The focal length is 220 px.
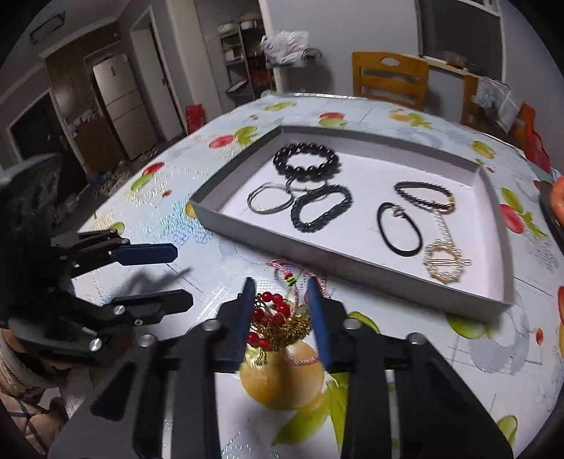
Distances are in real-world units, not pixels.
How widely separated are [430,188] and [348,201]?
11.0cm

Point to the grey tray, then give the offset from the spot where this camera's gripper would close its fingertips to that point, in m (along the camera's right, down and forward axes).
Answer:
[356, 274], offset (0.052, -0.008, 0.011)

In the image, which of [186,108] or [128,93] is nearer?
[186,108]

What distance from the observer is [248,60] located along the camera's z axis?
1.811 metres

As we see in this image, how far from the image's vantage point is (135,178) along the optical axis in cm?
36.3

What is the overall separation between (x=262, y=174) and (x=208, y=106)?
94.16 inches

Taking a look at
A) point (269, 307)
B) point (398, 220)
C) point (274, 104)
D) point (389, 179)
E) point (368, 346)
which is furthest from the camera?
point (274, 104)

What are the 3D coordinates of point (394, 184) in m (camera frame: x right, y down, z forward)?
(0.132, -0.055, 0.221)

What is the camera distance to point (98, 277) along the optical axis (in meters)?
0.198

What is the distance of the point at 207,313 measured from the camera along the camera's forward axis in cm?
15.6

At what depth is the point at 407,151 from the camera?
0.745 ft

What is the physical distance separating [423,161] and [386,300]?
192 millimetres

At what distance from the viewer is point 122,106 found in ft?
7.038

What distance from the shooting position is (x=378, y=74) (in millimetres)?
845

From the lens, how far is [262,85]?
2095 millimetres

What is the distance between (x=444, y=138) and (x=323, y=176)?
292 mm

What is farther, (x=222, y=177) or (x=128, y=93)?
(x=128, y=93)

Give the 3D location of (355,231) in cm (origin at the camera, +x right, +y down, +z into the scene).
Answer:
(6.8, 0.0, 18.6)
